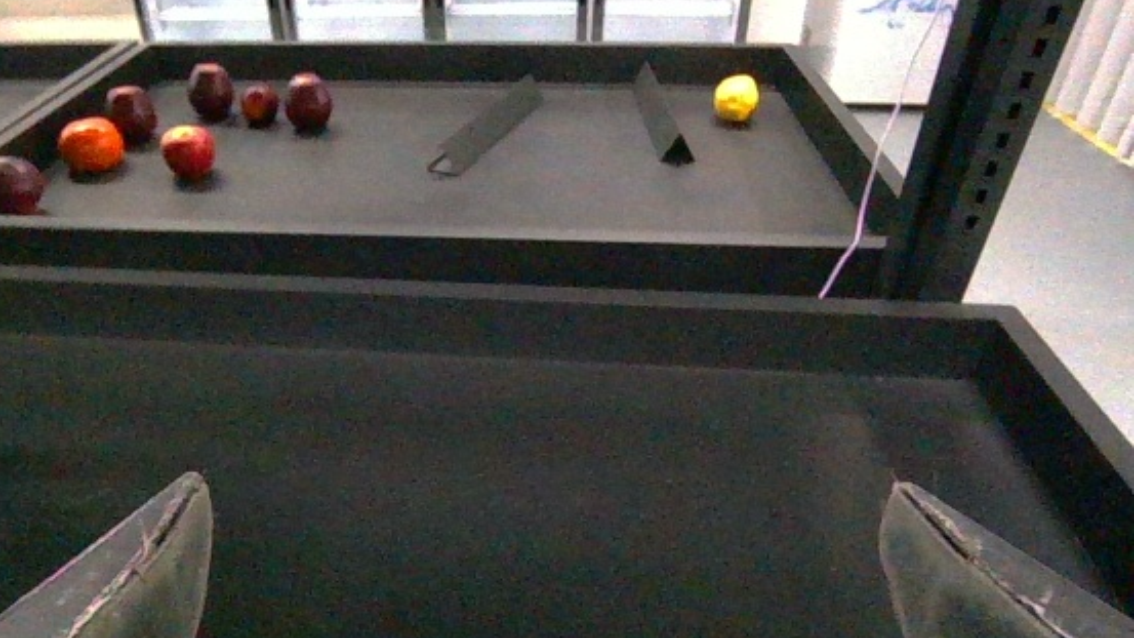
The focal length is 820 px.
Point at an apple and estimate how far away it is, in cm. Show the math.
Location: (187, 142)
Edge pixels: (187, 126), (187, 179)
Size in the image = 179 − 126 = 53 px
True size ≈ 7.3 cm
Depth = focal length × true size / size in the image = 820 × 7.3 / 53 = 112.9 cm
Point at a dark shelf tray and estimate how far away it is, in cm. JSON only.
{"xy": [548, 552], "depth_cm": 59.1}
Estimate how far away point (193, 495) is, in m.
0.093
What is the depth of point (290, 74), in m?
1.419
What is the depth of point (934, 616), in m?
0.090
